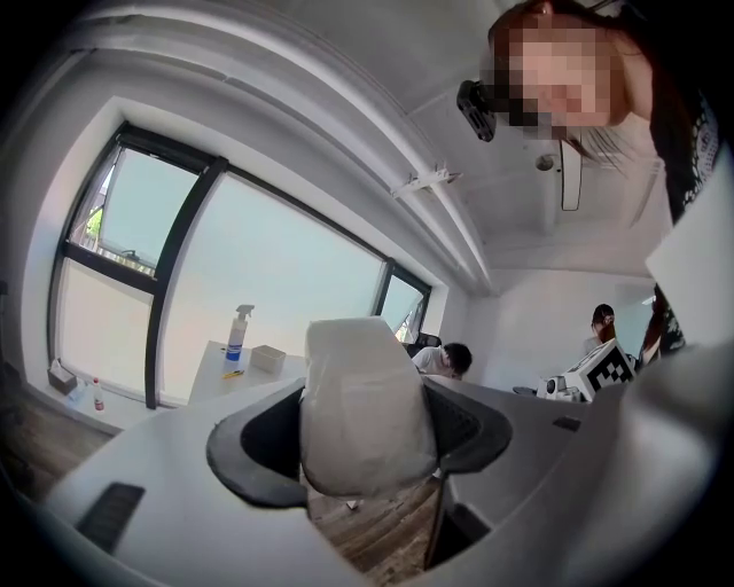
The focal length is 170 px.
Prompt: Let me know the depth of the point at x=435, y=142. Roughly is fine.
Response: ~151 centimeters.

Prompt: between the point at x=438, y=185 and the point at x=258, y=266 which is further from camera
Response: The point at x=258, y=266.

Prompt: How far does the camera sit from the point at x=449, y=353? Roughly is fine.
Response: ~130 centimeters.

